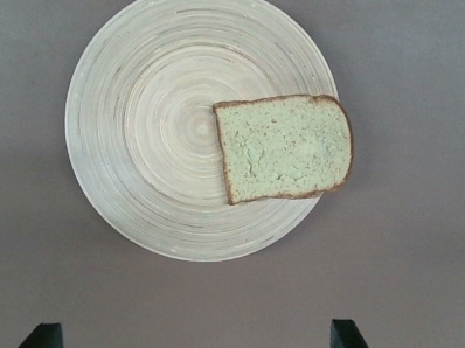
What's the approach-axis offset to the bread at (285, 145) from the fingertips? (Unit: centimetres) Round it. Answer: Approx. 33 centimetres.
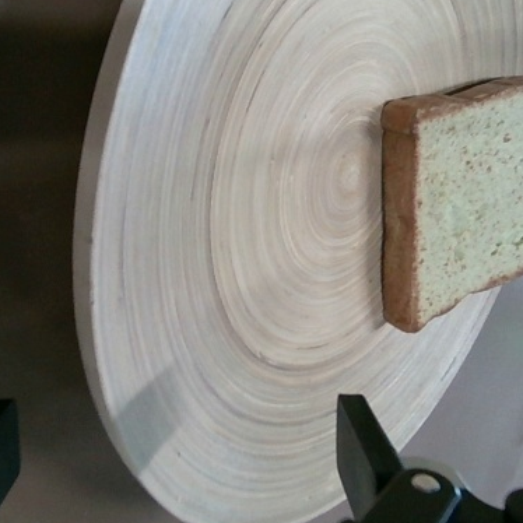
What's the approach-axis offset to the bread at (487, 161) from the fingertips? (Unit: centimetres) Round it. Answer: Approx. 11 centimetres.
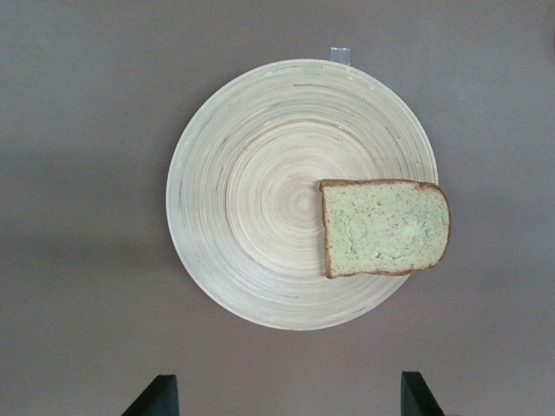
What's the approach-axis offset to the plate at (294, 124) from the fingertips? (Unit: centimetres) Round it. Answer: Approx. 26 centimetres.
